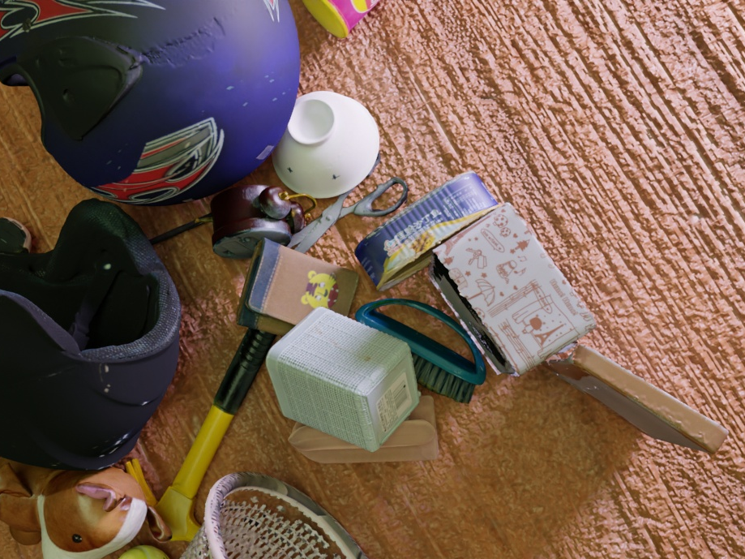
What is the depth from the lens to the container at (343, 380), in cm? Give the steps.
Opposite edges: (270, 347), (414, 408)
Physical size parallel to the image plane ≈ 14.6 cm
Size in pixels = √((414 - 270)² + (408 - 347)²) = 156 px
Focal length ≈ 740 px
Depth = focal length × physical size / size in pixels = 740 × 14.6 / 156 = 69.3 cm
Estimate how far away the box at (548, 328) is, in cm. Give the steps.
Opposite edges: (485, 214), (714, 452)
Physical size parallel to the image plane ≈ 29.7 cm
Size in pixels = √((714 - 485)² + (452 - 214)²) = 330 px
Depth = focal length × physical size / size in pixels = 740 × 29.7 / 330 = 66.6 cm
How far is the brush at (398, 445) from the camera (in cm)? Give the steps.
Opposite edges: (288, 441), (436, 425)
Physical size parallel to the image plane ≈ 14.8 cm
Size in pixels = √((436 - 288)² + (441 - 425)²) = 149 px
Depth = focal length × physical size / size in pixels = 740 × 14.8 / 149 = 73.5 cm
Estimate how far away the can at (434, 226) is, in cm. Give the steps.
Opposite edges: (365, 271), (486, 186)
Physical size parallel to the image plane ≈ 14.9 cm
Size in pixels = √((486 - 365)² + (271 - 186)²) = 148 px
Depth = focal length × physical size / size in pixels = 740 × 14.9 / 148 = 74.5 cm
